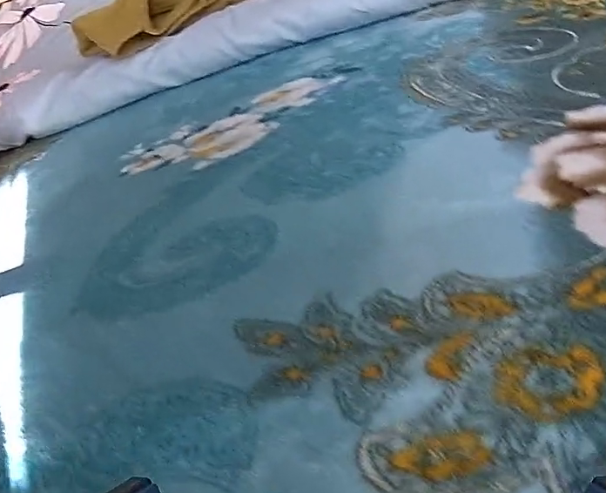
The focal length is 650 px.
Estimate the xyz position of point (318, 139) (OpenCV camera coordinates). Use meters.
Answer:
(0.010, -0.078, 0.473)

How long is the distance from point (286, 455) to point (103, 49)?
0.76 m

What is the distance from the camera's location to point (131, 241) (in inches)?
17.75

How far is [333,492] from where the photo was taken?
207 mm

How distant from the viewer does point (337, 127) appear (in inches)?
18.94

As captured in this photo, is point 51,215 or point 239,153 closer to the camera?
point 239,153

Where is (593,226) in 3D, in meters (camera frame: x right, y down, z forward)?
(0.128, -0.011, 0.269)

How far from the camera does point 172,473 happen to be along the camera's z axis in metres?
0.24

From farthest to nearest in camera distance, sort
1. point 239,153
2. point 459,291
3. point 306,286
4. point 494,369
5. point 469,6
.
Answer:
1. point 469,6
2. point 239,153
3. point 306,286
4. point 459,291
5. point 494,369

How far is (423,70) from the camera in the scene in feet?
1.72

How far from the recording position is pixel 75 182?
635mm

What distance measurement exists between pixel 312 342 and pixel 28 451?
15.4 centimetres

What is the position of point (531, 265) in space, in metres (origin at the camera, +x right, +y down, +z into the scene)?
(0.097, 0.007, 0.264)

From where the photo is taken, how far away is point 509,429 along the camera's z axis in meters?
0.20

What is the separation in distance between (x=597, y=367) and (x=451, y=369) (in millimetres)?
55

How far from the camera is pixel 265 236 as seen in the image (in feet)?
1.24

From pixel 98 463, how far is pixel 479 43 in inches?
17.91

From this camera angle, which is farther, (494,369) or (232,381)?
(232,381)

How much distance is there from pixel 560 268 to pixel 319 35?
0.53m

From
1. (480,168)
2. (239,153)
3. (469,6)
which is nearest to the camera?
(480,168)

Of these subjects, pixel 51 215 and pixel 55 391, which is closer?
pixel 55 391

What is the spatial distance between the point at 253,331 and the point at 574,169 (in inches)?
7.14

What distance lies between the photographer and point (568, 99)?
389mm
